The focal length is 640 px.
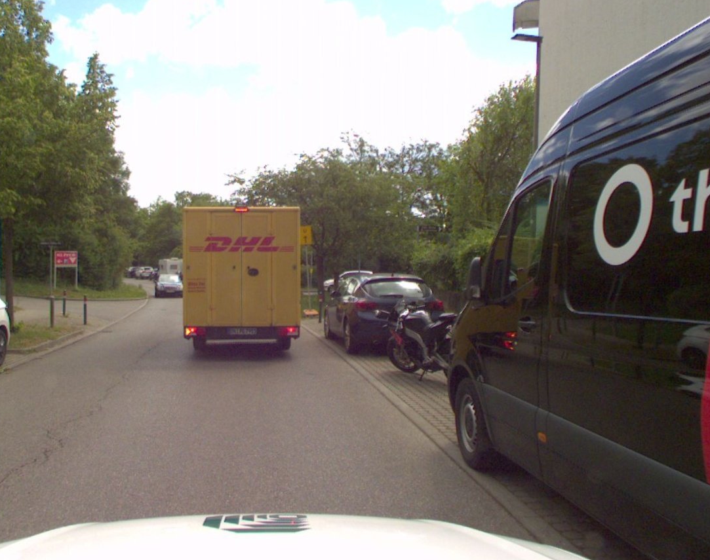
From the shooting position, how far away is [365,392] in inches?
322

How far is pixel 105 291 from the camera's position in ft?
115

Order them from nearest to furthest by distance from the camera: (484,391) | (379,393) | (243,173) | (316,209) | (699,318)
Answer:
1. (699,318)
2. (484,391)
3. (379,393)
4. (316,209)
5. (243,173)

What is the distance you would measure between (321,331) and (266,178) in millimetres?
9237

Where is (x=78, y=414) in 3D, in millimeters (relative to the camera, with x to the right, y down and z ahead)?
(-3019, 1438, 6462)

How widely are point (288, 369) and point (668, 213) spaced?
7.69m

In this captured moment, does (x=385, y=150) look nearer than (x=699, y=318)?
No

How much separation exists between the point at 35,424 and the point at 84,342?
26.5 ft

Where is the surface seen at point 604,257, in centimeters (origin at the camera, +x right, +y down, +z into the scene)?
(111, -10, 321)

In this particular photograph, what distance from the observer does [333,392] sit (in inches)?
319

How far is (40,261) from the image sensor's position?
31.5 m

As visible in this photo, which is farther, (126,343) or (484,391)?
(126,343)

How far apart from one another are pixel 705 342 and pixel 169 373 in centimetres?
810

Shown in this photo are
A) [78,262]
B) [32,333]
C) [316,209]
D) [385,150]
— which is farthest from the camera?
[385,150]

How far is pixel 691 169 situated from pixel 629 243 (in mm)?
463

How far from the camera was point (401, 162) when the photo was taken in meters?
50.3

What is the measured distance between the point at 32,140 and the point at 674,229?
13.7 meters

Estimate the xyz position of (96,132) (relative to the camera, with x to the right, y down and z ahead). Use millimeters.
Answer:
(-5499, -3062, 12568)

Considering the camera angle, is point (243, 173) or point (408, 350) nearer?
point (408, 350)

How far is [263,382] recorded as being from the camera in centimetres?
876

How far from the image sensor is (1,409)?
6583 mm

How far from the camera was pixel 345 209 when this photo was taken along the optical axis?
24.7 m

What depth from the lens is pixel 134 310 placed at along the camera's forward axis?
25410 mm
